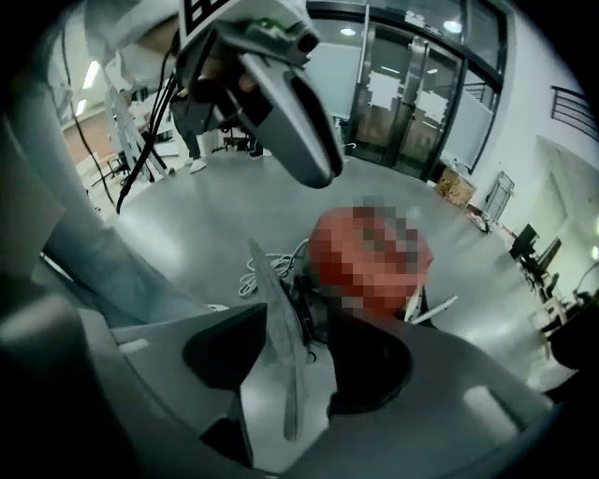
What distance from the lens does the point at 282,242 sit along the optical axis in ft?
2.73

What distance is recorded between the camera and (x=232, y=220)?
939 mm

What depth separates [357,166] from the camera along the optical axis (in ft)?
6.25

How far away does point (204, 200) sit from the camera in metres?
1.09

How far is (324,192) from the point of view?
4.192 ft

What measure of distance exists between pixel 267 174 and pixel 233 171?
43.1 cm

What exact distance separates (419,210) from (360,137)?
163.0cm

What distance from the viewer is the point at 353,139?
2.09 m

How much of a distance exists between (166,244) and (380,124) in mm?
3085

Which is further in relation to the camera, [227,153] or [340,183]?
[227,153]

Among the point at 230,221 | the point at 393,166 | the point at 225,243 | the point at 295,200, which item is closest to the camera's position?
the point at 225,243

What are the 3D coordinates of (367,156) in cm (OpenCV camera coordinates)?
(127.1, -141.7, 220.0)

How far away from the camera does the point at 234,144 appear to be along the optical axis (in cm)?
219.9

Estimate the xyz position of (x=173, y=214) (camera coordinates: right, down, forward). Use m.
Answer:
(-1.024, -0.172, 0.954)

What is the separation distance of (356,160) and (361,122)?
2.177 feet

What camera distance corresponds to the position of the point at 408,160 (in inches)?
76.20

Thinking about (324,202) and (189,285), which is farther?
(324,202)
